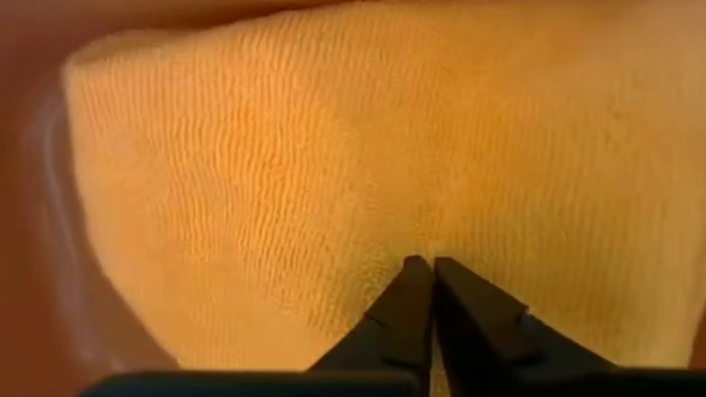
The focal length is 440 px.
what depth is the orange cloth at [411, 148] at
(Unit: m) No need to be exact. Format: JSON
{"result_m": 0.11}
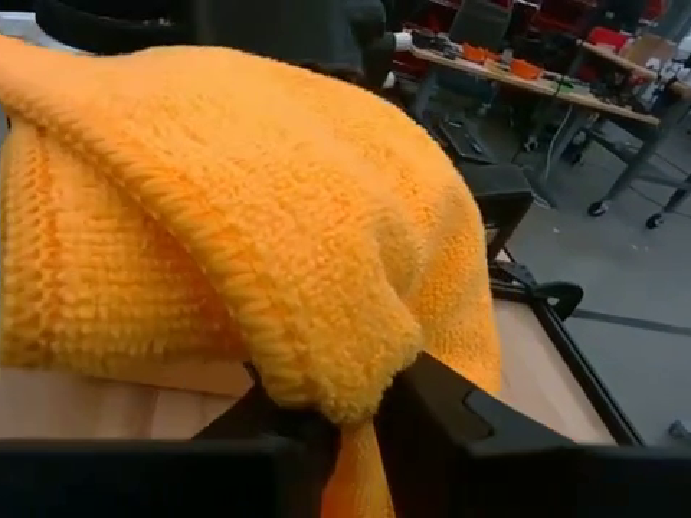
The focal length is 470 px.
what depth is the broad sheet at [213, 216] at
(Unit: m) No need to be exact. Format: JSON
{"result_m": 0.07}
